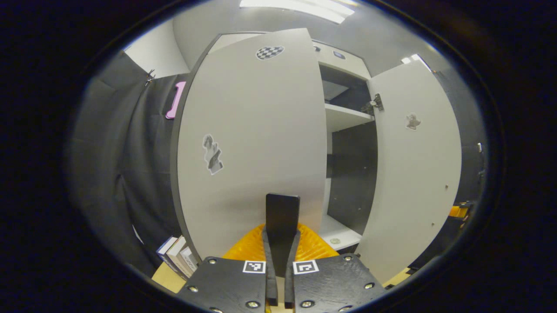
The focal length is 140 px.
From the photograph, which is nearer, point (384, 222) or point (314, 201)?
point (314, 201)

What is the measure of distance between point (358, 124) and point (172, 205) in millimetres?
1028

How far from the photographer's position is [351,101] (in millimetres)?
448

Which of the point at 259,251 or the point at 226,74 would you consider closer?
the point at 259,251

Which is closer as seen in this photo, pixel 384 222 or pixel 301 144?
pixel 301 144

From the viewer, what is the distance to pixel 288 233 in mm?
123

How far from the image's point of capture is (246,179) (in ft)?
0.588

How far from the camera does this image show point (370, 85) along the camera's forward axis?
32.8cm

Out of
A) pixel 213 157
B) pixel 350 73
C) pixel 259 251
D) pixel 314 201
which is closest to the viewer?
pixel 259 251

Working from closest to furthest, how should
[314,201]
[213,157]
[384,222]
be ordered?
[314,201], [213,157], [384,222]

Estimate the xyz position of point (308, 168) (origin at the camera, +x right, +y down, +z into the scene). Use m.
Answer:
(0.038, 0.014, 0.172)

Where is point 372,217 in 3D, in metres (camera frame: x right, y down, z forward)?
(0.301, 0.215, 0.334)

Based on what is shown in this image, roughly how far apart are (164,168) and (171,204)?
0.247m

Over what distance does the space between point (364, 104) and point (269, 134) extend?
411 mm

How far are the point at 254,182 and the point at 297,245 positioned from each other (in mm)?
107

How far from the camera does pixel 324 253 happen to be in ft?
0.243

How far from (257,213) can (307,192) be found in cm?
7.3

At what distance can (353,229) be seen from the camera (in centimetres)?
41.1

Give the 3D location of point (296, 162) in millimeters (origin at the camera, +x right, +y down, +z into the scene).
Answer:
(22, 6, 174)

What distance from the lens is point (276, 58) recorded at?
198mm

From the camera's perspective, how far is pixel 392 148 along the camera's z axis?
28.8cm

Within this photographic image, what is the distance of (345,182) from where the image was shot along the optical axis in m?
0.506

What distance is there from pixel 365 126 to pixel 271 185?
0.405 metres
